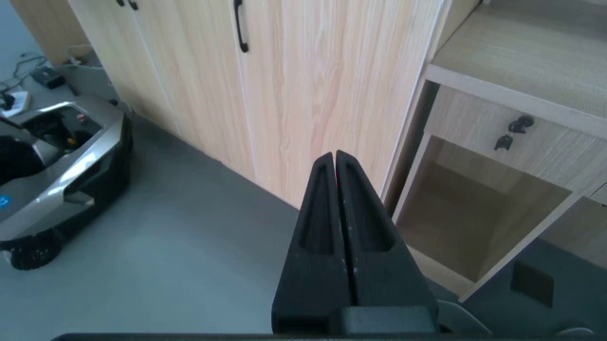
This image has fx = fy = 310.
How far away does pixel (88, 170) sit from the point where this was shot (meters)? 0.963 meters
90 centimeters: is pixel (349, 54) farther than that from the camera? no
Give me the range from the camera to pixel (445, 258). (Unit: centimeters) 94.4 centimeters
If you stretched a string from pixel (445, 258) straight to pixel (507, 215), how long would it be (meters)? 0.220 meters
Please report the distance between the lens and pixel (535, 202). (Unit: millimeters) 727 millimeters
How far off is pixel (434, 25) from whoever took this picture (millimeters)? 494 millimeters
